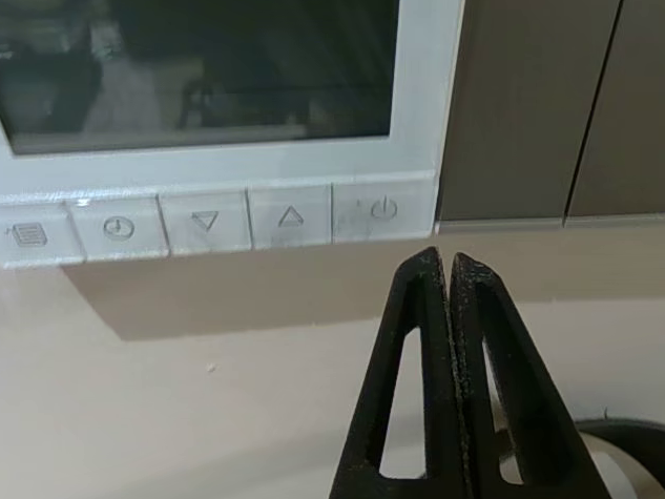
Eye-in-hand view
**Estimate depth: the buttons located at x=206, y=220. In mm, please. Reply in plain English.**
The buttons located at x=206, y=220 lies at roughly 136 millimetres from the camera.

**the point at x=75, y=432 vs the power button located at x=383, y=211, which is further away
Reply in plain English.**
Between the point at x=75, y=432 and the power button located at x=383, y=211, the greater distance from the camera belongs to the point at x=75, y=432.

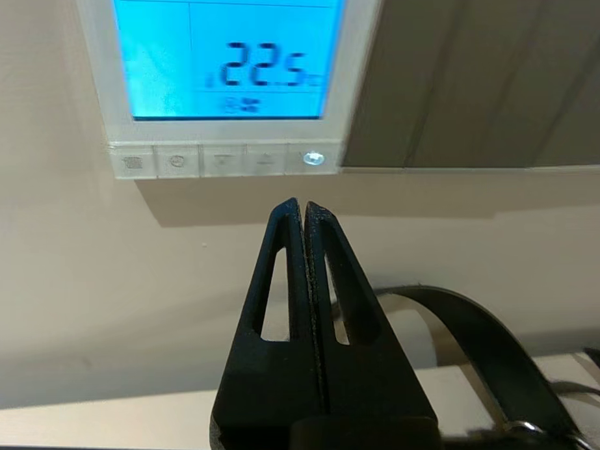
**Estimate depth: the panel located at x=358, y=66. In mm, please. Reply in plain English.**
The panel located at x=358, y=66 lies at roughly 141 millimetres from the camera.

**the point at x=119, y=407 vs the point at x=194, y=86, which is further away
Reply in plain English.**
Between the point at x=119, y=407 and the point at x=194, y=86, the greater distance from the camera belongs to the point at x=119, y=407.

